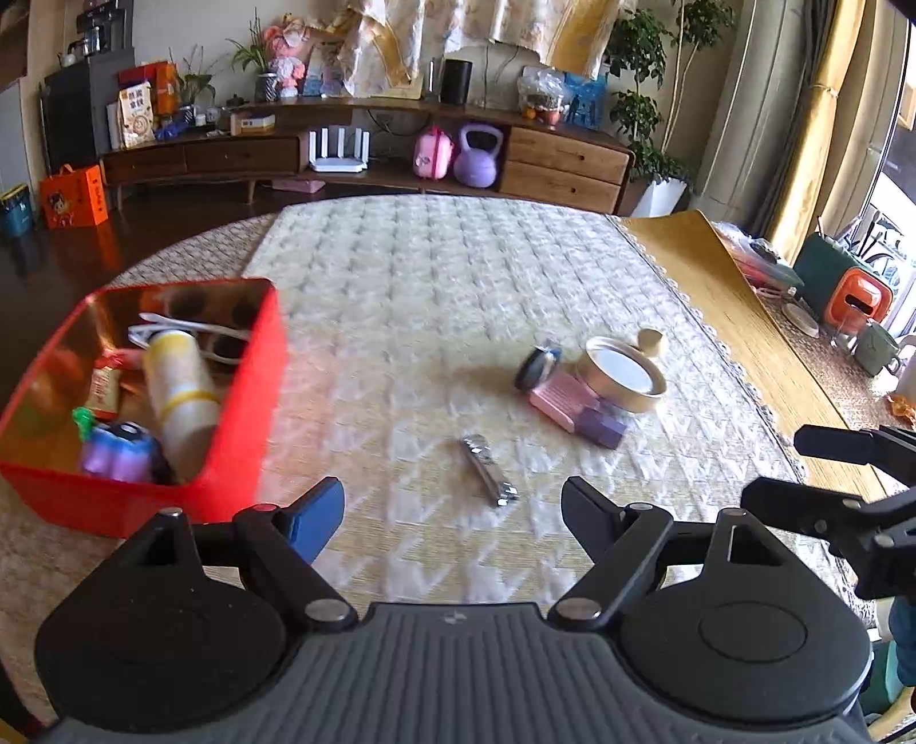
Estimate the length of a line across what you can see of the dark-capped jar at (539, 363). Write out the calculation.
Physical size ≈ 4.1 cm
Edge pixels: (520, 391), (552, 346)
Size in the image = √((552 − 520)² + (391 − 346)²) = 55 px
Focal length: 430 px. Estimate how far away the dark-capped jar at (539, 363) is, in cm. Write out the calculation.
Distance from the camera = focal length × physical size / size in the image = 430 × 4.1 / 55 = 32.1 cm
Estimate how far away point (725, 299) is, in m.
0.527
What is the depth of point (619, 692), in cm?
3.9
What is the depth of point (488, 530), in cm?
23.8
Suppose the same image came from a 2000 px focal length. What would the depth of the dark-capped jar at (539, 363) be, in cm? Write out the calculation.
Distance from the camera = focal length × physical size / size in the image = 2000 × 4.1 / 55 = 149.1 cm
